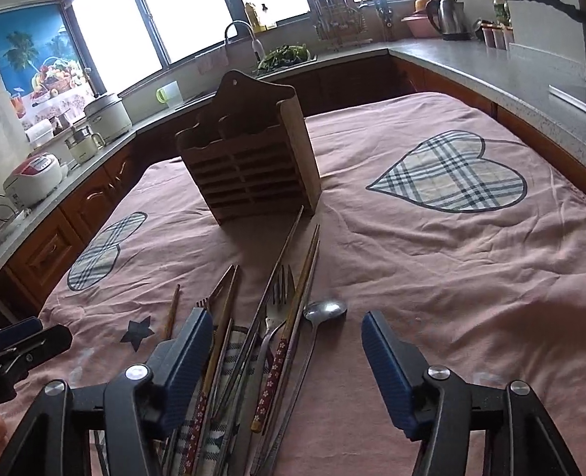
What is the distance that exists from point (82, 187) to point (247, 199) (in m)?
1.161

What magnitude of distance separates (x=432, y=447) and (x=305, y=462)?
142 mm

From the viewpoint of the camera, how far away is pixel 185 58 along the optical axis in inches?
72.01

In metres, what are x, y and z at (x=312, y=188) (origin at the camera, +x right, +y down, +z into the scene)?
(0.024, -0.060, 0.362)

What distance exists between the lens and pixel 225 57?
1.661m

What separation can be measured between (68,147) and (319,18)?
1.604 metres

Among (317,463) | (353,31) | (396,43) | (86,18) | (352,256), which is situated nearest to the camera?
(317,463)

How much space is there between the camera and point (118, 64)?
1.857 meters

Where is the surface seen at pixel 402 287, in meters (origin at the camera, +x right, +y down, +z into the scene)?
(0.087, 0.040, 0.226)

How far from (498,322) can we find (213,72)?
2.058 meters

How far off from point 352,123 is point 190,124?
3.825 ft

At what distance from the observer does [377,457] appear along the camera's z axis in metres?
0.138

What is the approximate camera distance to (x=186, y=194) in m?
0.527

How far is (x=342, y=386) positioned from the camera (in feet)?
0.608

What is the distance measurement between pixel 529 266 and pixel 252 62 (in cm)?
192.2

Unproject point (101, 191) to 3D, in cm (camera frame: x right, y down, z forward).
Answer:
(-91.1, -22.3, 121.1)

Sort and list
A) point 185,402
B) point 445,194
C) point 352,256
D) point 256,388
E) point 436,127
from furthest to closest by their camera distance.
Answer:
point 436,127 → point 445,194 → point 352,256 → point 256,388 → point 185,402

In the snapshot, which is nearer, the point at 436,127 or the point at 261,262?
the point at 261,262

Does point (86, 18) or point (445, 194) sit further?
point (86, 18)

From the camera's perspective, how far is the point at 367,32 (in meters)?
1.390

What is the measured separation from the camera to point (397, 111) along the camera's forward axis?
546mm

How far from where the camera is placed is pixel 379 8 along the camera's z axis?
4.186ft

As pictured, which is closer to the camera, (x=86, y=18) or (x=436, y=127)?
(x=436, y=127)
